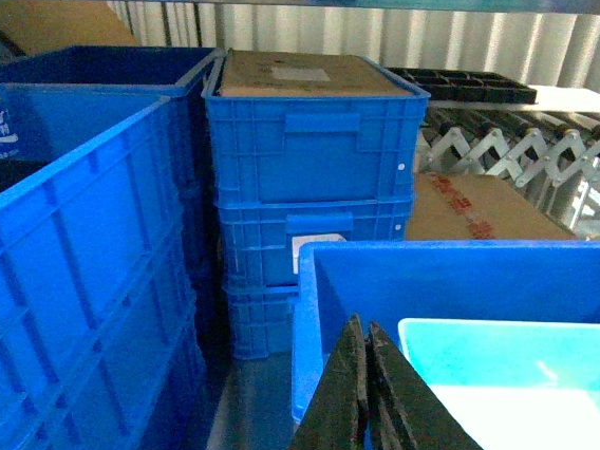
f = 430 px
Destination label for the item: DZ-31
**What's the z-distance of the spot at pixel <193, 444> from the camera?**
approx. 64.1 centimetres

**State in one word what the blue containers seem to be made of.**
Plastic

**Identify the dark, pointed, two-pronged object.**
It is the robot's or hand-held tool's gripper.

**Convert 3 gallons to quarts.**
3 gallons is 12 quarts.

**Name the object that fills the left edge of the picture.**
It is a large blue bin.

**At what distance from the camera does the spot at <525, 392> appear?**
approx. 50.4 centimetres

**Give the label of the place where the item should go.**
The item should go to DZ-31.

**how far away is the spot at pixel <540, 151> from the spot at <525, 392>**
approx. 82.6 centimetres

